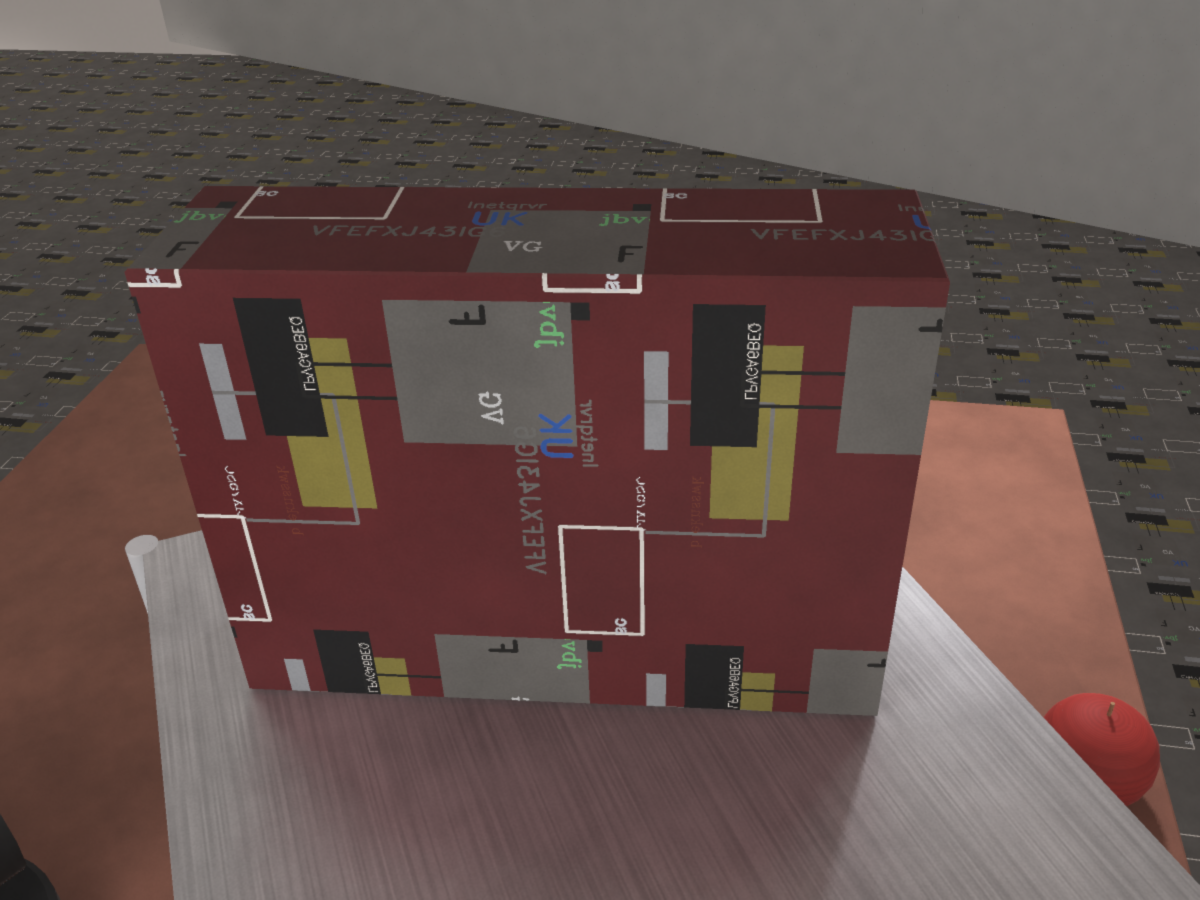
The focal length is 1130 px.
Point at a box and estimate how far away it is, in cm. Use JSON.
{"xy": [552, 435], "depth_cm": 34.5}
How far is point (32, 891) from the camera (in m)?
0.643
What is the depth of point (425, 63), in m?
4.291
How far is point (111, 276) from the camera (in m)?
3.133
